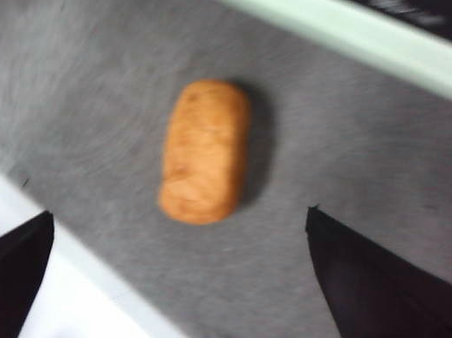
Q: How far should the hand move laterally to line up with the potato at (205, 153)?
A: Right: 14 millimeters.
